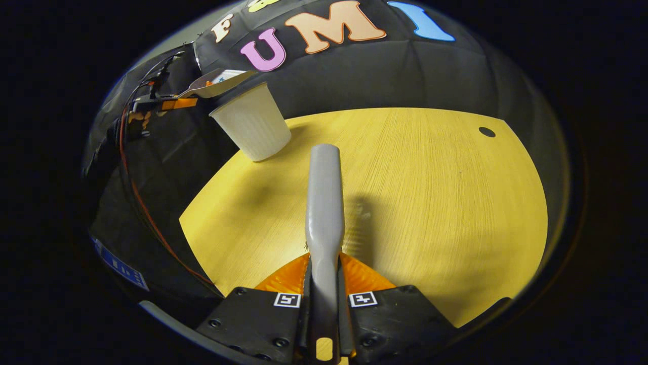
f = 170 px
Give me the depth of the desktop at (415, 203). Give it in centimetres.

19.0 centimetres from the camera.

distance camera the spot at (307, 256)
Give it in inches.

It's about 4.6 inches away.

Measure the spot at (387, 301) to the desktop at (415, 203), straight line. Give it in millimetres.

roughly 168 millimetres

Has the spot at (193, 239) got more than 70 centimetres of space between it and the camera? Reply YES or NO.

NO

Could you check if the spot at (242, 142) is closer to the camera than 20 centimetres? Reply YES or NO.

NO

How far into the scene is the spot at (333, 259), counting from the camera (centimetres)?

About 9.9 centimetres from the camera.

